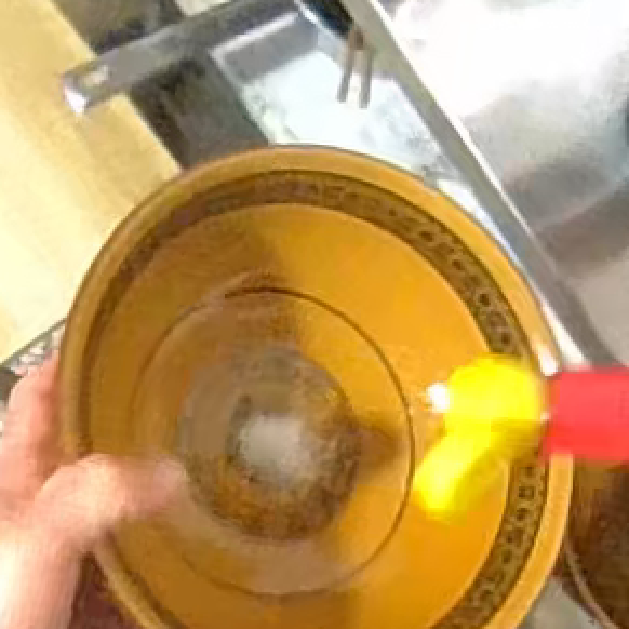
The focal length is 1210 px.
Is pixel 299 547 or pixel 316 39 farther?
pixel 316 39

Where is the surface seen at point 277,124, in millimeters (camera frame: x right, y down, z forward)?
(-29, -149, 949)

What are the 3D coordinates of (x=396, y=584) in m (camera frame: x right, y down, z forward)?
(0.029, 0.097, 0.436)

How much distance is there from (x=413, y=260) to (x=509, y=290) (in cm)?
3.7

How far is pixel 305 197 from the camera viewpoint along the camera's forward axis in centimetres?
42.8

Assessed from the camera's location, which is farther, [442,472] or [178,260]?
[178,260]

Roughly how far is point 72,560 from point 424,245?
18.1cm

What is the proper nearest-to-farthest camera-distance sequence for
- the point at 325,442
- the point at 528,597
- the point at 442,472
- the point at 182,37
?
the point at 442,472, the point at 528,597, the point at 325,442, the point at 182,37

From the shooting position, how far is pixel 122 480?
0.350m

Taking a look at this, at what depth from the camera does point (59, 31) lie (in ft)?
3.143

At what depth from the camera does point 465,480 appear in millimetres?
337

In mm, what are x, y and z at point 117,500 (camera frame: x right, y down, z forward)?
(-57, 54, 349)

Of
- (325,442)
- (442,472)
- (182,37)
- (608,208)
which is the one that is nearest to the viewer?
(442,472)

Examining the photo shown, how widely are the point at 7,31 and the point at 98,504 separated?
26.90 inches

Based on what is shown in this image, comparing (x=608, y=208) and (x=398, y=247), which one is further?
(x=608, y=208)

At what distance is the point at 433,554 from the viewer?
447mm

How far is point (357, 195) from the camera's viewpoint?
1.430ft

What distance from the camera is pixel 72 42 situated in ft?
3.154

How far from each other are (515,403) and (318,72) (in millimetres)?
609

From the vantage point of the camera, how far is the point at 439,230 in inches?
17.57

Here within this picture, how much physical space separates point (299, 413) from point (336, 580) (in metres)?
0.065

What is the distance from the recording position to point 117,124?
941mm

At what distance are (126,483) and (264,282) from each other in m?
0.119
